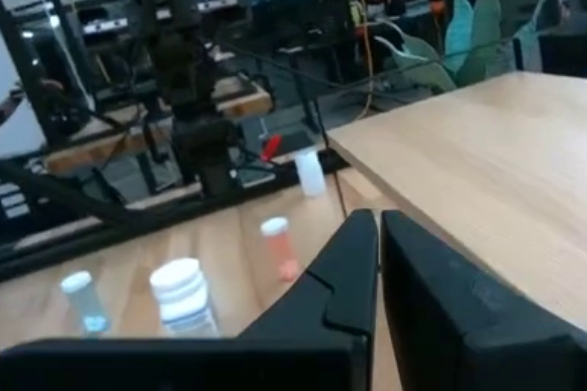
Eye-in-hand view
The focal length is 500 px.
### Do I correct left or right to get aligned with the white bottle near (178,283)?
Left.

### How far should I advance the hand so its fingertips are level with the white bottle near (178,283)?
22.9 cm.

